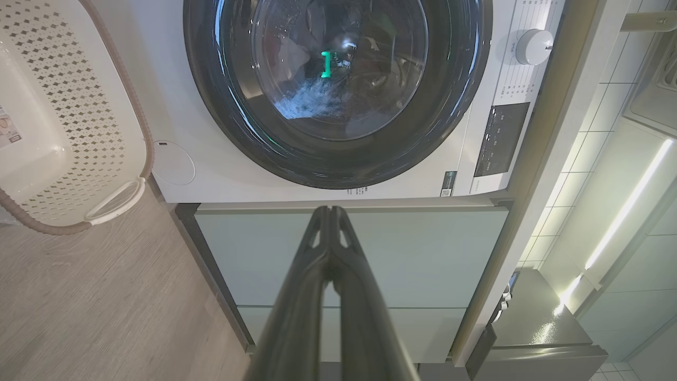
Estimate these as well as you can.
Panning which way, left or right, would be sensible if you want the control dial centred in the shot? right
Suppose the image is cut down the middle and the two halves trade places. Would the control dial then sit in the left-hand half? yes
